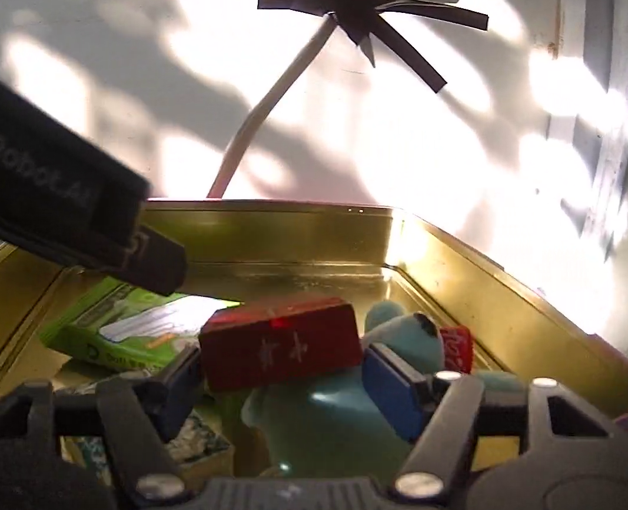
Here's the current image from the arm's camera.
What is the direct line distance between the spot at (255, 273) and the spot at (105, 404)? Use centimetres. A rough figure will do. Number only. 31
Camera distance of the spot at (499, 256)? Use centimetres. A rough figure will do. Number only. 49
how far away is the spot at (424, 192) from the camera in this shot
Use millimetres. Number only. 442
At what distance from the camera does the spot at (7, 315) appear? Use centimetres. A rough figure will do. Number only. 22
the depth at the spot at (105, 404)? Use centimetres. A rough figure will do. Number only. 8
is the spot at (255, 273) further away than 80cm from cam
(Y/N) N
